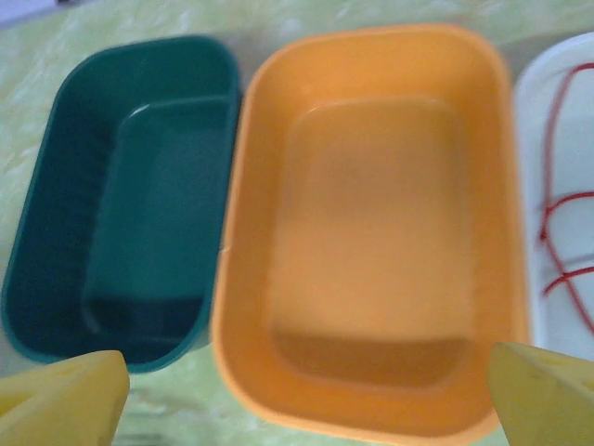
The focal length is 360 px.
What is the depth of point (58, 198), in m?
0.288
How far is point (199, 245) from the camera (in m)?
0.293
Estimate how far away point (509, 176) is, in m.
0.195
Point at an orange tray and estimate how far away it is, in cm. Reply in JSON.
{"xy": [372, 285], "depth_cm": 25.3}
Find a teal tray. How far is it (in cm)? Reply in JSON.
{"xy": [112, 267], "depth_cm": 30.7}
